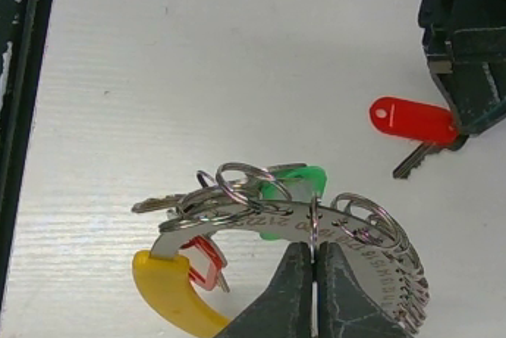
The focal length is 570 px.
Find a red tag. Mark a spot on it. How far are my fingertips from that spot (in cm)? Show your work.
Where the fingertips would meet: at (316, 253), depth ≈ 14.9 cm
Red tag: at (393, 116), depth ≈ 30.2 cm
Forward = object depth - fingertip depth = 30.2 - 14.9 = 15.3 cm
Right of the fingertips ≈ 3.9 cm
Down from the fingertips ≈ -5.5 cm
Straight-line distance = √(forward² + right² + down²) = √(15.3² + 3.9² + (-5.5)²) = 16.7 cm
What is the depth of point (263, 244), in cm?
27.2
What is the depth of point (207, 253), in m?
0.176
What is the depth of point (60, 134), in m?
0.276
